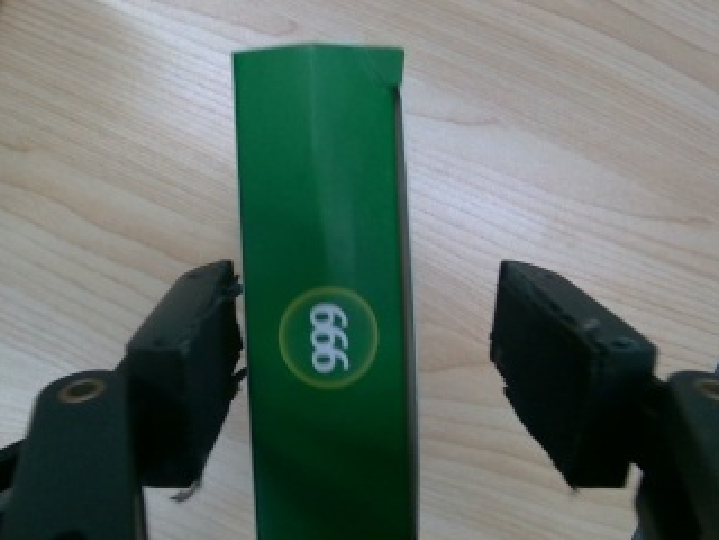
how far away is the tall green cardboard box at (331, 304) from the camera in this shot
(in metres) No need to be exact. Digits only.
0.09
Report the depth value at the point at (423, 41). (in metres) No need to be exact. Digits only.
0.22
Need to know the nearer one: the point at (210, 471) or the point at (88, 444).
point at (88, 444)
